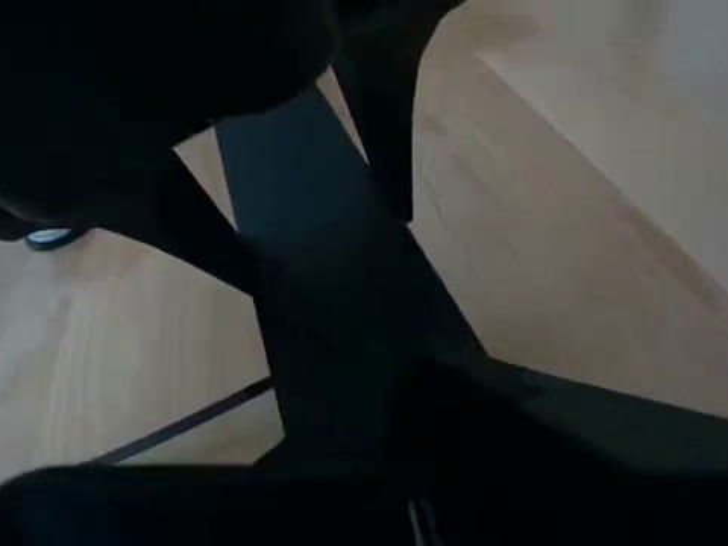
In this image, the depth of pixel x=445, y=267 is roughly 188mm.
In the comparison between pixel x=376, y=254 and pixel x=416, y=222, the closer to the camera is pixel x=376, y=254.
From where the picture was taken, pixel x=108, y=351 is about 215mm away.
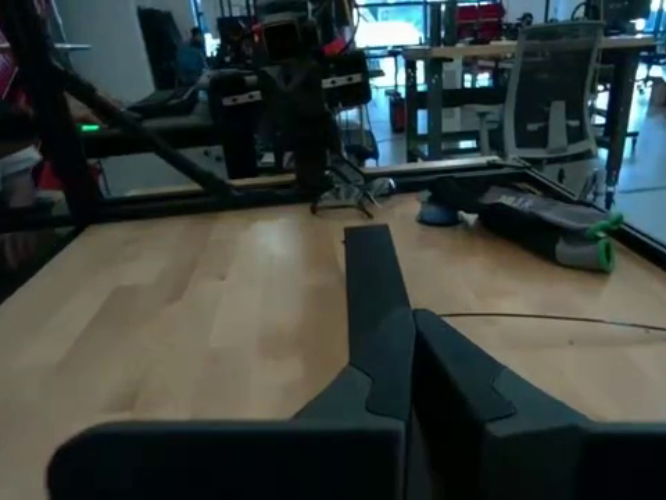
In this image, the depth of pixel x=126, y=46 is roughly 3190mm.
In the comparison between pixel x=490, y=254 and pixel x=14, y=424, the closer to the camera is pixel x=14, y=424.
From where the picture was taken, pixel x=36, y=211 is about 777mm away.
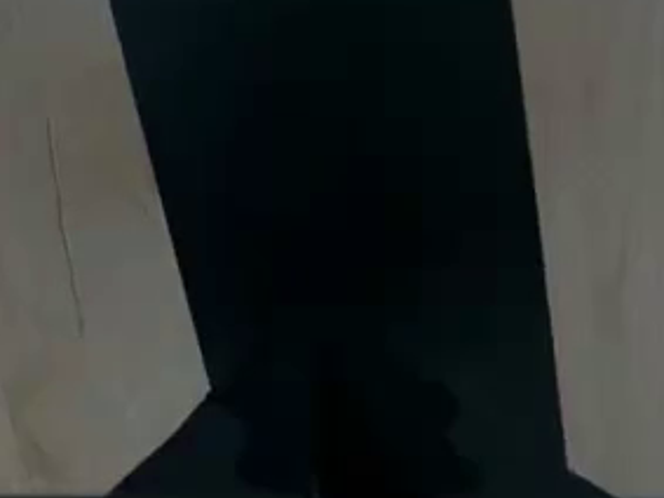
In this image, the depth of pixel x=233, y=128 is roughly 96mm.
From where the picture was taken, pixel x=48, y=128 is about 150mm away.
